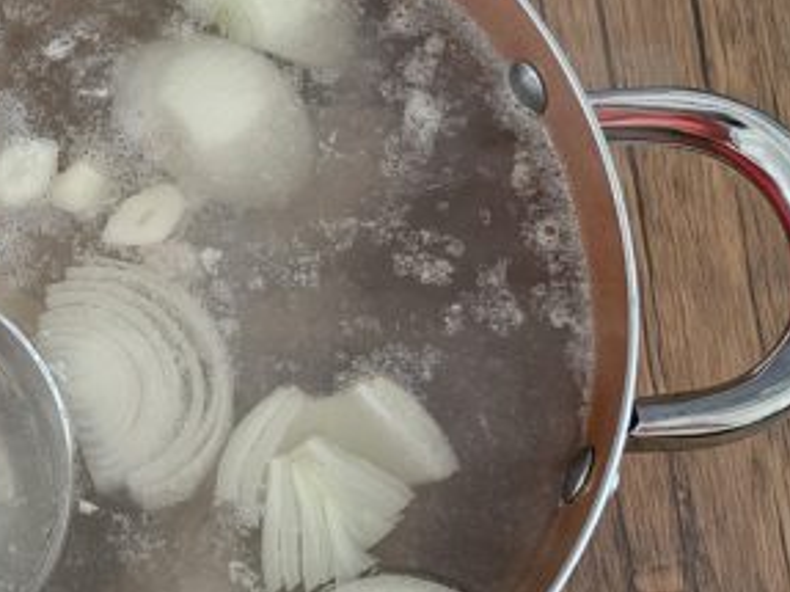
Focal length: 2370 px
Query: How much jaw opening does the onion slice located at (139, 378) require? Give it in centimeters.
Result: It's about 4.6 centimeters across.
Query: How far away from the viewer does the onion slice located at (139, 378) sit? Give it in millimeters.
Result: Its depth is about 643 millimeters.
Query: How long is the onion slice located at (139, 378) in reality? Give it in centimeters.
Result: I'd put the onion slice located at (139, 378) at 6.9 centimeters.
